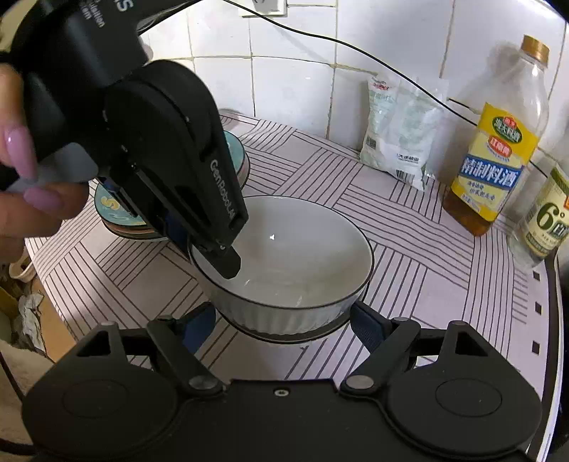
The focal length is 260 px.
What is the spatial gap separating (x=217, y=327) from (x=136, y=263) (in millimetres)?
118

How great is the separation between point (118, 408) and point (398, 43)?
0.39 meters

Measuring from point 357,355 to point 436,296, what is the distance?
3.98 inches

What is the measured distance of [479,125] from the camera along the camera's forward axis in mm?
208

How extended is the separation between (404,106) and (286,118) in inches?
8.16

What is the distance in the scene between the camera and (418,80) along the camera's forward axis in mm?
248

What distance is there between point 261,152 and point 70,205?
1.010 ft

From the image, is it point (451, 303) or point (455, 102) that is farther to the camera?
point (455, 102)

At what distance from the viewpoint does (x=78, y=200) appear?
90mm

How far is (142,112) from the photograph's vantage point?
6.7 centimetres

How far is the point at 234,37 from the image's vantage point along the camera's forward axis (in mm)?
342

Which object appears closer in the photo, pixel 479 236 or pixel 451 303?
pixel 451 303

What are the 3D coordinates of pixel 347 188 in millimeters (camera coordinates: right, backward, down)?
(83, -315, -68)

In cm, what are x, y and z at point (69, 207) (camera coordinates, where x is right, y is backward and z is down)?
(-8.7, -8.7, -1.6)

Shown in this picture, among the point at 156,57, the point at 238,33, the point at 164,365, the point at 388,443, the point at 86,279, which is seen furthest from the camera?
the point at 156,57

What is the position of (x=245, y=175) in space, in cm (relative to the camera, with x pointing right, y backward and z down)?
(-3.5, -28.5, -7.5)

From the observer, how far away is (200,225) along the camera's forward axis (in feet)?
0.40

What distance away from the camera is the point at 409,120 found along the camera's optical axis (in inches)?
10.53

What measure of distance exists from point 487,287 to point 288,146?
1.047ft

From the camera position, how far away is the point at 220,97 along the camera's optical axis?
1.487 ft

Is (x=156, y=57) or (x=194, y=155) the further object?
(x=156, y=57)

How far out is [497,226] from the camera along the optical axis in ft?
0.91

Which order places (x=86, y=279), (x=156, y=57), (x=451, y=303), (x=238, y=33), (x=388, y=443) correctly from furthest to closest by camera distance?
(x=156, y=57) > (x=238, y=33) > (x=86, y=279) > (x=451, y=303) > (x=388, y=443)
